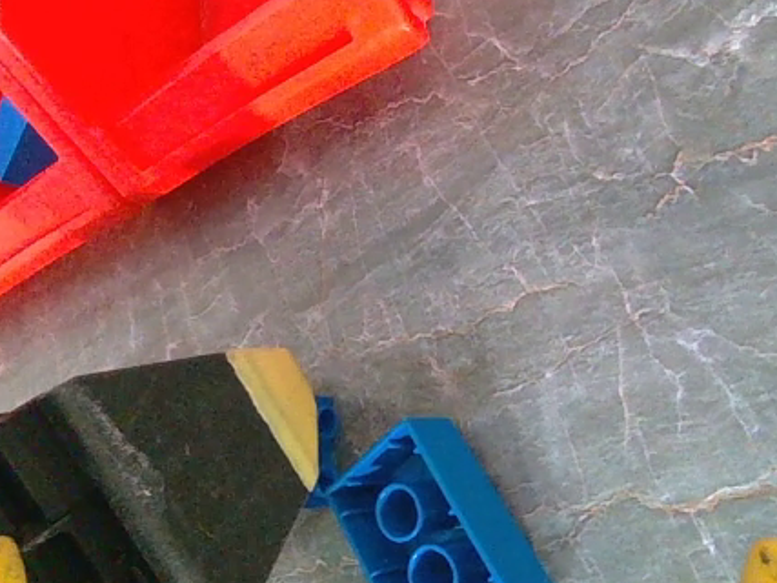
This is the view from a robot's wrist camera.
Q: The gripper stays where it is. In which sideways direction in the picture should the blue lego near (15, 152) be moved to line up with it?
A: Right
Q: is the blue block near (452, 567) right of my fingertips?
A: Yes
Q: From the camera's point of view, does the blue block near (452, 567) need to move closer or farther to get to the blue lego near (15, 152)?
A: Farther
